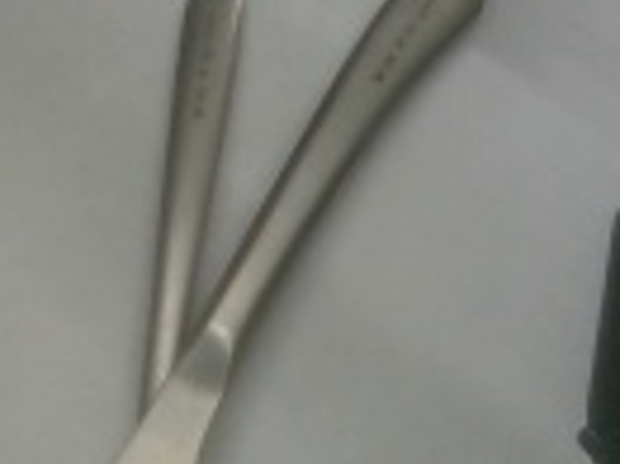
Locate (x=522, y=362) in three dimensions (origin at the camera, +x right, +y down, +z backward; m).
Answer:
(0.040, 0.025, -0.203)

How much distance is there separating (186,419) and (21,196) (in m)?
0.062

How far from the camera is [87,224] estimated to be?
8.27 inches

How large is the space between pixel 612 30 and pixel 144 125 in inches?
4.21

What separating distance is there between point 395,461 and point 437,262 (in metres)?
0.041

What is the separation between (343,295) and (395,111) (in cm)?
4.5

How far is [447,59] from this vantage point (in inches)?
9.16

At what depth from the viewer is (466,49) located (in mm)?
234

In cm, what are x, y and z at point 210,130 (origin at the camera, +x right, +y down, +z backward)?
(-2.2, -2.2, -21.9)

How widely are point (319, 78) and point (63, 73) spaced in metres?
0.057

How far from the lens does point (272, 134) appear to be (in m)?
0.222

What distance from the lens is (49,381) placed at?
19.5cm

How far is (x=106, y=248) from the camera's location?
0.208 meters

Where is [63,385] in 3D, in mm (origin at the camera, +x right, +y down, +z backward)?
(-48, 30, -195)

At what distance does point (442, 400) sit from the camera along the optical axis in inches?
7.83

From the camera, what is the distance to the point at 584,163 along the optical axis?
8.79 inches

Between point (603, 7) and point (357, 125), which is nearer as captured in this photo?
point (357, 125)

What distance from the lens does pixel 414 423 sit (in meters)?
0.197

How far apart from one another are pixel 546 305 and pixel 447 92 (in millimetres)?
52
